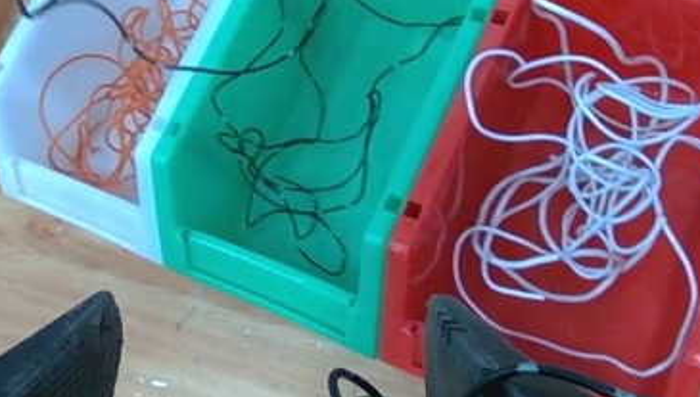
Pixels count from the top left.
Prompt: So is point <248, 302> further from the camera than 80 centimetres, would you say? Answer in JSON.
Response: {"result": false}

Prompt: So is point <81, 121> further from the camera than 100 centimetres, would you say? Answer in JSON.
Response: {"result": false}

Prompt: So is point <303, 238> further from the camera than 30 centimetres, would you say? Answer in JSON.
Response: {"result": true}

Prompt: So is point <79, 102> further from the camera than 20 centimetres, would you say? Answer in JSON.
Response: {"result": true}

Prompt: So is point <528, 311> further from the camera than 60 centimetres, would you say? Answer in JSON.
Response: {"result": false}

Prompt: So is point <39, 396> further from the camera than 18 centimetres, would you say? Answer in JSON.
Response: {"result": false}

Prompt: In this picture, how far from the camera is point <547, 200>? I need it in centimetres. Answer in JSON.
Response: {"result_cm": 36.7}

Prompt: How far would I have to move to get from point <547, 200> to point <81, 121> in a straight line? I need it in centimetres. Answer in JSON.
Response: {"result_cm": 26.6}

